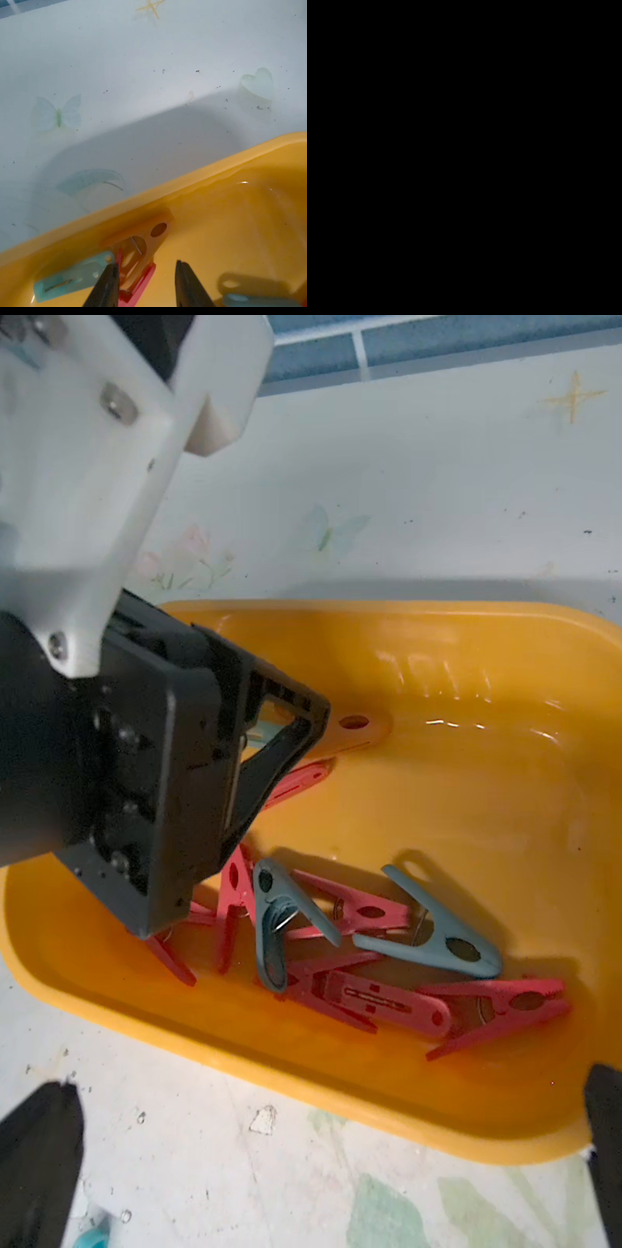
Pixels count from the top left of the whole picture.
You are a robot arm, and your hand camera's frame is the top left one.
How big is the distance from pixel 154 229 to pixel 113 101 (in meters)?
0.111

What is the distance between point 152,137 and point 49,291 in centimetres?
13.1

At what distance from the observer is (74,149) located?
0.510ft

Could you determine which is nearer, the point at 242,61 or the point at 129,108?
the point at 129,108

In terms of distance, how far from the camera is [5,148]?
15.1 centimetres

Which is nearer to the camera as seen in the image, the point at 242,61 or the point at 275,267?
the point at 275,267

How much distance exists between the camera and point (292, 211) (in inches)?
6.07

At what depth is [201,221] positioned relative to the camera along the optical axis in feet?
0.484

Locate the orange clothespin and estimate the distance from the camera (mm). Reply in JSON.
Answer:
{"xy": [146, 236], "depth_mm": 132}

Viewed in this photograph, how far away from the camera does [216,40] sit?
195 millimetres

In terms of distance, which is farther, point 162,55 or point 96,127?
point 162,55

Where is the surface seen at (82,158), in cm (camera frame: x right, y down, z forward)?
(-6.2, 0.5, 15.4)

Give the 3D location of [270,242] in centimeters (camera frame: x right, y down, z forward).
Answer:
(9.5, 6.7, 14.8)

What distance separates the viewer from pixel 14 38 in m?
0.177

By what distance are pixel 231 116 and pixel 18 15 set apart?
229 mm

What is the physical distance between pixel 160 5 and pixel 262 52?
0.115 meters

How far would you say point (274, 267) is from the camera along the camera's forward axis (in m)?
0.144

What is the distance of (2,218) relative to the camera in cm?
13.8
